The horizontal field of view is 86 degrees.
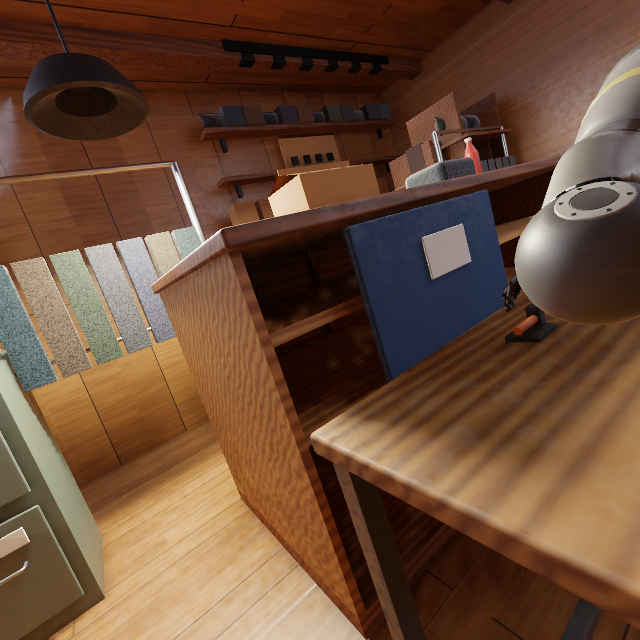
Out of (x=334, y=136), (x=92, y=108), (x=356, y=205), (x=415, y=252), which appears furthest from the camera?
(x=334, y=136)

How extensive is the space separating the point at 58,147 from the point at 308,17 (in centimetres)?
229.3

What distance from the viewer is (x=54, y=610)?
1404 mm

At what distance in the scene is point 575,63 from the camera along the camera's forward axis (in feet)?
10.145

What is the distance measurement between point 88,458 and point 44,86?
103.55 inches

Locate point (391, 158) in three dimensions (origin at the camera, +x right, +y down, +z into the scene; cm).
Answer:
(93.2, -210.6, 443.0)

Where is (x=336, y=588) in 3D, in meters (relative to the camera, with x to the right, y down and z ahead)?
(0.053, 0.864, 1.093)

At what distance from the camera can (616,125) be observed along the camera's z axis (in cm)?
26.7

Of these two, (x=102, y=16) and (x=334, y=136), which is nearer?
(x=102, y=16)

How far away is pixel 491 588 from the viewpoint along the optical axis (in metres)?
1.069

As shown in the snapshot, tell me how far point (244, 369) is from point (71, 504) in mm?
1347

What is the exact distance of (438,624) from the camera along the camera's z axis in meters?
1.019

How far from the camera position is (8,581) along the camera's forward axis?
4.360 ft

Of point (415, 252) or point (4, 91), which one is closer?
point (415, 252)

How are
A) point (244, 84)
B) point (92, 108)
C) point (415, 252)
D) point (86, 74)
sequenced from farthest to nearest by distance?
point (244, 84), point (92, 108), point (86, 74), point (415, 252)

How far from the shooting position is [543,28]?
10.431ft

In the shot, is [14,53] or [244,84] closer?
[14,53]

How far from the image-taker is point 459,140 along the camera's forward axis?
10.342 ft

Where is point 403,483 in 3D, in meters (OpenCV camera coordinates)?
(0.121, 0.238, 0.494)

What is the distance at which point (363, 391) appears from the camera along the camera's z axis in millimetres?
1176

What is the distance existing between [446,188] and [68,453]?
3.227 m

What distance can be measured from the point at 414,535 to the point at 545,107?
4060 millimetres

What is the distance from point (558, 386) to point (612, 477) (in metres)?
0.232
